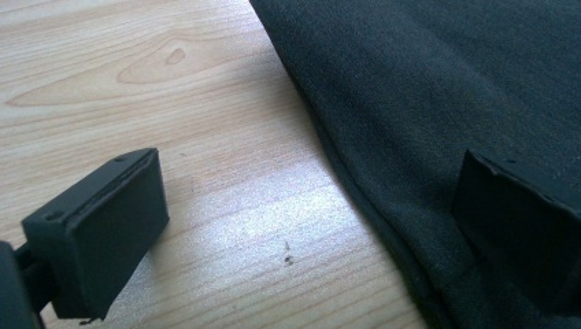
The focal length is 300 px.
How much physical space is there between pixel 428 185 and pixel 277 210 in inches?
1.88

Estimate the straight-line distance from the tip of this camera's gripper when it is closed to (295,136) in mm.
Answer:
15

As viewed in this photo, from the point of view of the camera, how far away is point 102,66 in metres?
0.12

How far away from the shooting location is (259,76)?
0.12 m

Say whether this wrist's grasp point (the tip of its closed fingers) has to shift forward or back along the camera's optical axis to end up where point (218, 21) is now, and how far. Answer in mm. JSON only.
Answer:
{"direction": "forward", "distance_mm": 21}

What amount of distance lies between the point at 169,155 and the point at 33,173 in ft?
0.15

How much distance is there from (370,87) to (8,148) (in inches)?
5.10

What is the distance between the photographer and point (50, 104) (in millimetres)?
113

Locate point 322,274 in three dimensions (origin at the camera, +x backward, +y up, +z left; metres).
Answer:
(-0.091, -0.034, -0.010)

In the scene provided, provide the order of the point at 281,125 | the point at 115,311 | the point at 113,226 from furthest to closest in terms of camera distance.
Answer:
the point at 281,125, the point at 115,311, the point at 113,226

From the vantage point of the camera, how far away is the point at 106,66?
12.2 centimetres

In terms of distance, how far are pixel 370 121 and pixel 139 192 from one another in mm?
71

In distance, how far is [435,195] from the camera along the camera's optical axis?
0.09 meters

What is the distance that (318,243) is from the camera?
9.4 cm

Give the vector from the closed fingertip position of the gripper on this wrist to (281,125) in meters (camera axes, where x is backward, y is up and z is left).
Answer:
(0.000, 0.017, 0.013)

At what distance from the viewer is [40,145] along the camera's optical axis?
0.349 ft

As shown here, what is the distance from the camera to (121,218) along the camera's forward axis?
0.219 feet

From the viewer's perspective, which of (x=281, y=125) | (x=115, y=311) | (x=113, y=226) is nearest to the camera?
(x=113, y=226)

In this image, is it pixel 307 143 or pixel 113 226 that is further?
pixel 307 143

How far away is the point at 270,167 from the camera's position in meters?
0.10

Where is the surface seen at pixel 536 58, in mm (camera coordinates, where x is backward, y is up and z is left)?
(-116, 42, -96)

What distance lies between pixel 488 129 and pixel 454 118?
0.01 m

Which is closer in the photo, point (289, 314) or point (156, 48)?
point (289, 314)

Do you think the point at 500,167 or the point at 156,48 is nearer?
the point at 500,167

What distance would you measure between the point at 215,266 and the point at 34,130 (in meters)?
0.09

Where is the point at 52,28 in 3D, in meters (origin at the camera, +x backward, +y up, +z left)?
(-0.129, 0.060, 0.104)

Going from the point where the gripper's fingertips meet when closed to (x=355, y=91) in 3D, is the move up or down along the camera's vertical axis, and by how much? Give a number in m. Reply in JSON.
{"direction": "up", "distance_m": 0.027}
